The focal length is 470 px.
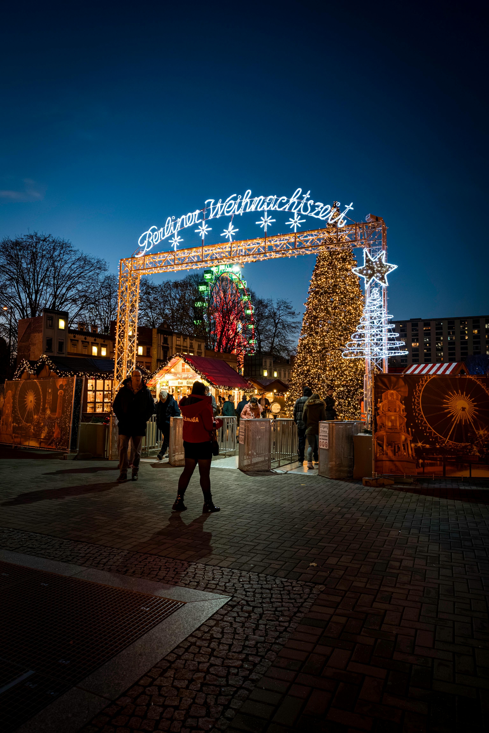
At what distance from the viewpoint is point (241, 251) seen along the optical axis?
19.8m

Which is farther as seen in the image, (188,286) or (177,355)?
(188,286)

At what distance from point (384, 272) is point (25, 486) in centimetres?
1238

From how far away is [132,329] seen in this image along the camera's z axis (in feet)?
72.3

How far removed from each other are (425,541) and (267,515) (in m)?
2.15

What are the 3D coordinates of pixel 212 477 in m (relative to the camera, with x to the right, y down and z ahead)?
(-0.68, 2.33, 9.80)

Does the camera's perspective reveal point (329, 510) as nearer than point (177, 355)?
Yes

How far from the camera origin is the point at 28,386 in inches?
539

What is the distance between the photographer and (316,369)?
69.7 ft

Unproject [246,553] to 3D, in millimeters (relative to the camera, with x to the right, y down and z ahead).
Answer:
(26, 1996, 4992)

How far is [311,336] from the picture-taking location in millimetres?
21609

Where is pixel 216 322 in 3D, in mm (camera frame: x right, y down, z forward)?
(-3080, -4788, 50656)

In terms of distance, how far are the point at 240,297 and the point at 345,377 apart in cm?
3220

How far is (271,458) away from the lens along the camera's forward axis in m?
12.5

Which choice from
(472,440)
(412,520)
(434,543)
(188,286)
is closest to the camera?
(434,543)

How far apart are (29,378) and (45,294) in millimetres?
21853

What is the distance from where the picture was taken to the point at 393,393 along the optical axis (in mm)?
9070

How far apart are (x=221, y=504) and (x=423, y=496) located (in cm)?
359

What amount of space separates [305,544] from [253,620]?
1.90m

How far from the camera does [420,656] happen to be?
3.01m

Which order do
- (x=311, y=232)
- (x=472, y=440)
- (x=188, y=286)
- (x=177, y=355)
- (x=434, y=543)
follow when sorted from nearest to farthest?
1. (x=434, y=543)
2. (x=472, y=440)
3. (x=311, y=232)
4. (x=177, y=355)
5. (x=188, y=286)

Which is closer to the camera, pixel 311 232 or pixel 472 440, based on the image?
pixel 472 440

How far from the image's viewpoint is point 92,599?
3.85 metres
